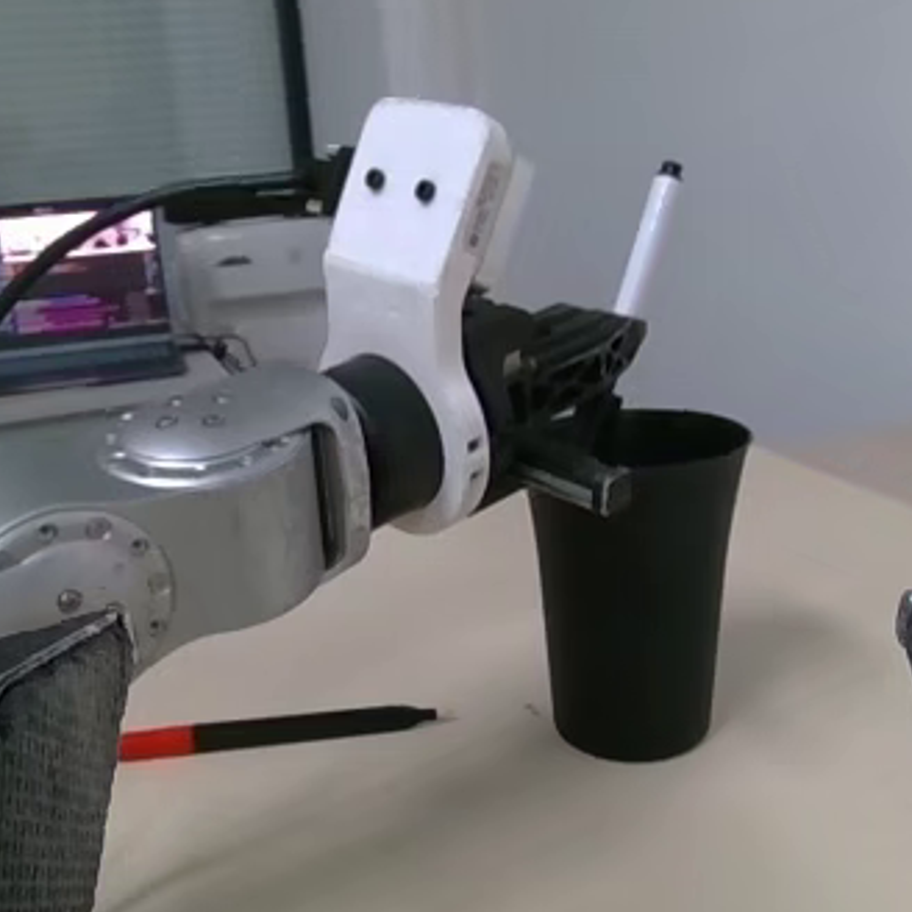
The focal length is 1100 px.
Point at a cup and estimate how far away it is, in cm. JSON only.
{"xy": [629, 579], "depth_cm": 36.8}
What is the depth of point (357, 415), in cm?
28.6
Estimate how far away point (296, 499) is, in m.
0.267
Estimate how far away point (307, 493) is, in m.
0.270
